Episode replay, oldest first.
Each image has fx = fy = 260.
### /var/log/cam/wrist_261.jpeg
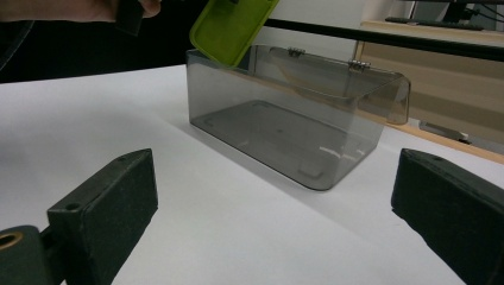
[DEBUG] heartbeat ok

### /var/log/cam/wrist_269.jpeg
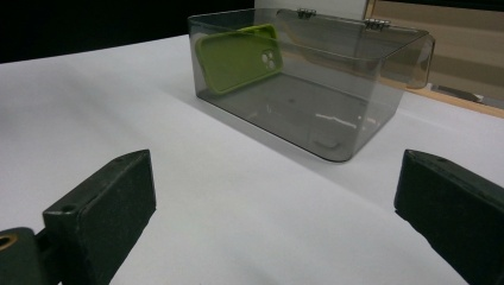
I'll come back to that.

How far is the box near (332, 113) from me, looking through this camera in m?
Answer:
Roughly 0.222 m.
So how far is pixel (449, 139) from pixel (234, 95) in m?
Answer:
Roughly 0.246 m.
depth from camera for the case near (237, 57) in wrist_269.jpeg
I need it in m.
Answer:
Roughly 0.267 m.
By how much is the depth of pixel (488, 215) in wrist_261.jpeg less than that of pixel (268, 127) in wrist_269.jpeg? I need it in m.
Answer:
0.220 m.
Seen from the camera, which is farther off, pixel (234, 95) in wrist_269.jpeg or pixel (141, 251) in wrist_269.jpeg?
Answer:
Pixel (234, 95) in wrist_269.jpeg.
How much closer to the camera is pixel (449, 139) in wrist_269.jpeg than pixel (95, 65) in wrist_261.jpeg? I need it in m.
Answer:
0.775 m.
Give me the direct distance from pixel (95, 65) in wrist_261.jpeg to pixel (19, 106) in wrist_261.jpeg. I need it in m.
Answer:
Roughly 0.798 m.
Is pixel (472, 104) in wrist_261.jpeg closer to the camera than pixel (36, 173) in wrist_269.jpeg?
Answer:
Nope.
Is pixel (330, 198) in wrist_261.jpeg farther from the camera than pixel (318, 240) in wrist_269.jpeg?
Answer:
Yep.
